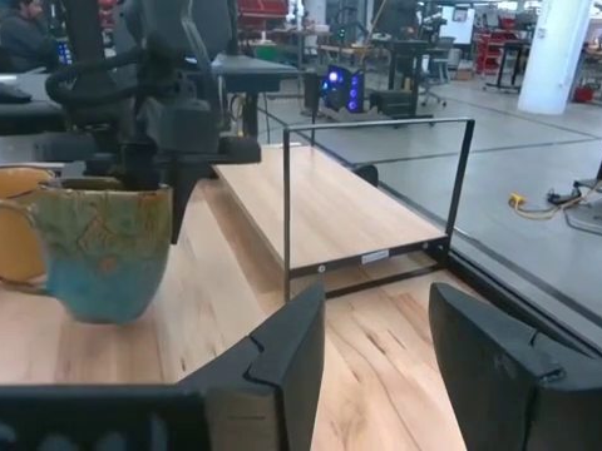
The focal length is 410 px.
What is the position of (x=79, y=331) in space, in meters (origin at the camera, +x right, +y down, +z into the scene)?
(-0.199, 0.096, 0.386)

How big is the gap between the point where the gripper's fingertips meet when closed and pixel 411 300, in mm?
342

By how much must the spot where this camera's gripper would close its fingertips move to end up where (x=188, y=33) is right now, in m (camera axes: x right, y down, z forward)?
(-0.098, -0.153, 0.183)

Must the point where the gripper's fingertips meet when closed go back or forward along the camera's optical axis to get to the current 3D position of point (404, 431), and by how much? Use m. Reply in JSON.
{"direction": "forward", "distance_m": 0.179}

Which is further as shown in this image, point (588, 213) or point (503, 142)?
point (503, 142)

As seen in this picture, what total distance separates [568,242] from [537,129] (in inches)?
119.05

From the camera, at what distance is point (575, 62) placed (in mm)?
4758

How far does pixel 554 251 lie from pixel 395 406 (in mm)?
2470

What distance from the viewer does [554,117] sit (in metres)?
5.13

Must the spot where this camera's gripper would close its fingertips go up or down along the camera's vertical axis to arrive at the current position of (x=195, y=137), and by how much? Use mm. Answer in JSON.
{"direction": "up", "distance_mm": 90}

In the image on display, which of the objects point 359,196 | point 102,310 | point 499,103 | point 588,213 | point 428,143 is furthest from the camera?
point 499,103

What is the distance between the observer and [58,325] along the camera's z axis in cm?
39.5

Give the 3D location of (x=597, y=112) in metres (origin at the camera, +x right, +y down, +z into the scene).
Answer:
(4.195, -1.610, 5.360)

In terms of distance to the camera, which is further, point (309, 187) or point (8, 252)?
point (309, 187)

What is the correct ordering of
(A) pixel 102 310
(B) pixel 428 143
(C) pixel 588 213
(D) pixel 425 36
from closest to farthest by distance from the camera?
(A) pixel 102 310 → (C) pixel 588 213 → (B) pixel 428 143 → (D) pixel 425 36

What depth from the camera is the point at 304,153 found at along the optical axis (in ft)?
2.47

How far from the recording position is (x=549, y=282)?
78.80 inches

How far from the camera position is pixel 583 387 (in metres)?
0.05

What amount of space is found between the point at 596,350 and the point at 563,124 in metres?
5.65

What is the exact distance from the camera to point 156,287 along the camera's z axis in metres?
0.36

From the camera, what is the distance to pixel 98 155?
1.139 feet

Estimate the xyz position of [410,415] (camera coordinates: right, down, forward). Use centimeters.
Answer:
(8.3, 14.3, 29.8)

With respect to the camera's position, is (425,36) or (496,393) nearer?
(496,393)

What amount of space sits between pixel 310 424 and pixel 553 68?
19.927ft

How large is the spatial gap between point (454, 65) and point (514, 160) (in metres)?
2.23

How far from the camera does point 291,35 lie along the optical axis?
209.34 inches

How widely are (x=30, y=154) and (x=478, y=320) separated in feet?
3.15
